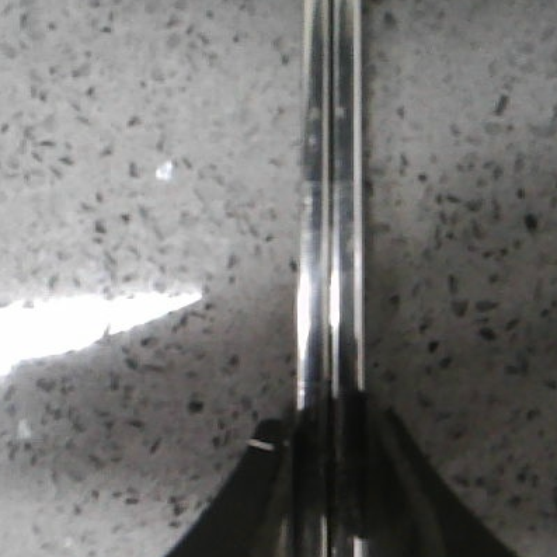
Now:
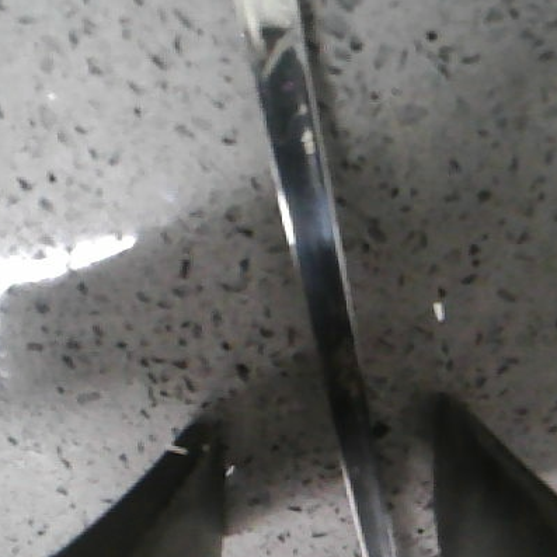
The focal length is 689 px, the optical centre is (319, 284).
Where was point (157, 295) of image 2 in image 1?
[470, 128]
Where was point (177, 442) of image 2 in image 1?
on the gripper
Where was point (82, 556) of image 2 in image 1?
on the gripper
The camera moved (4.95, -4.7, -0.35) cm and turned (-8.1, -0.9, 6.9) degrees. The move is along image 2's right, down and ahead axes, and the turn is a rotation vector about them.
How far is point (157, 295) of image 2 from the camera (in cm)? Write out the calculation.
In image 1: (470, 128)
Lens distortion: small
Corrected for the turn = (470, 128) rotated by (8.1, 0.9, -6.9) degrees = (462, 2)
Shift in x = 462 - 157 = 305 px
Pixels from centre = 462 - 319 = 143 px
Depth = (focal length · move right - pixels from centre · move ahead) / shift = (689 · 4.95 - 143 · (-0.35)) / 305 = (3410.55 - (-50.05)) / 305 = 3460.6 / 305 = 11.3 cm
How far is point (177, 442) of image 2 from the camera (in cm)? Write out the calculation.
In image 1: it moves with the camera, so can't triangulate
Depth by eye ≈ 10.6 cm
